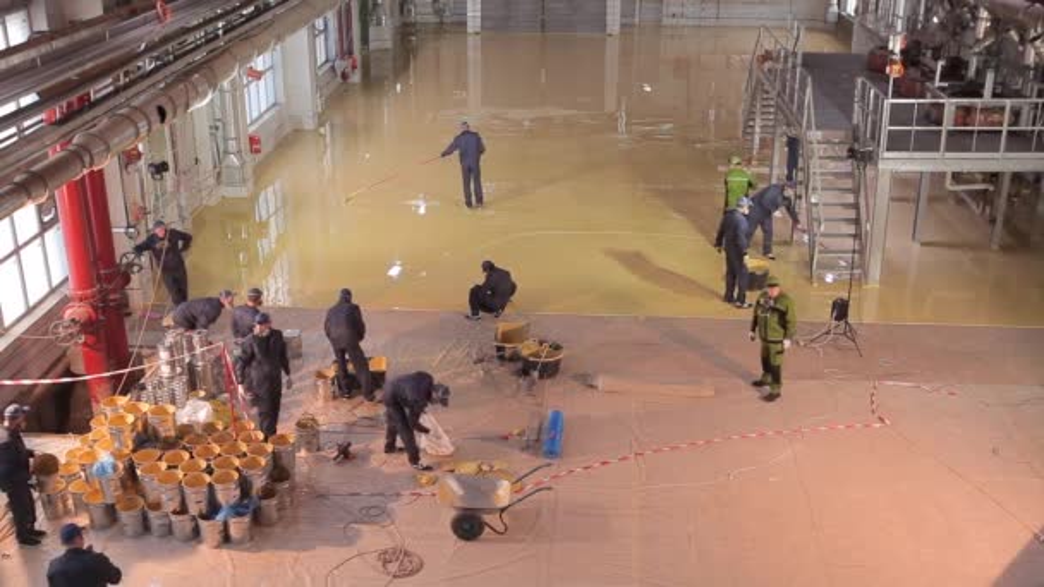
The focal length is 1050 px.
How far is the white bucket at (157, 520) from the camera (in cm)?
1047.7
